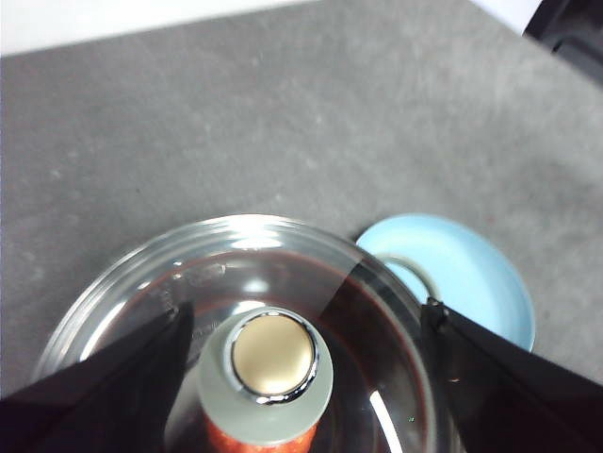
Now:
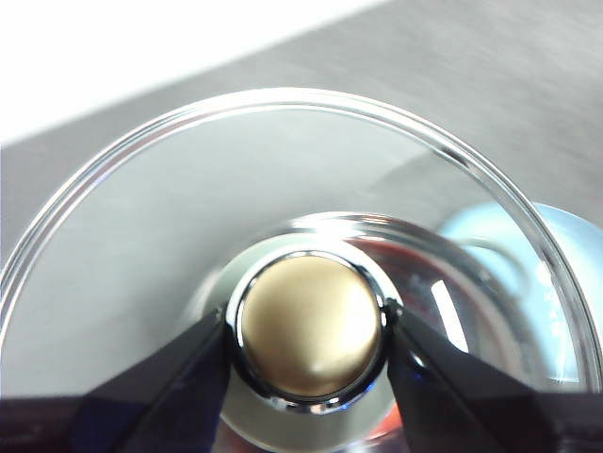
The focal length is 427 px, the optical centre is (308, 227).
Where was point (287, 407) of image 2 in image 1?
moved
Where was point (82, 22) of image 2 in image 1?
out of view
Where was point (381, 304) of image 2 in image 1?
moved
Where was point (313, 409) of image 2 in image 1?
moved
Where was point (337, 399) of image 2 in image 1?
moved
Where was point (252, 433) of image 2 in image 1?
moved
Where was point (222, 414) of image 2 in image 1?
on the gripper
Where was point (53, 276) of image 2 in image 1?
out of view
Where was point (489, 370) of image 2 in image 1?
on the gripper
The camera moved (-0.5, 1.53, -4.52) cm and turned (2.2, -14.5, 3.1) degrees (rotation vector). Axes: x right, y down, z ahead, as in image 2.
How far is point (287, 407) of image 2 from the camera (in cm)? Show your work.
Same point in image 1: it moved, so can't triangulate
Depth by eye: about 10.4 cm
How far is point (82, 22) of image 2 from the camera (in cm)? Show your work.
Same point in image 1: out of view, so can't triangulate
Depth by eye: about 55.5 cm
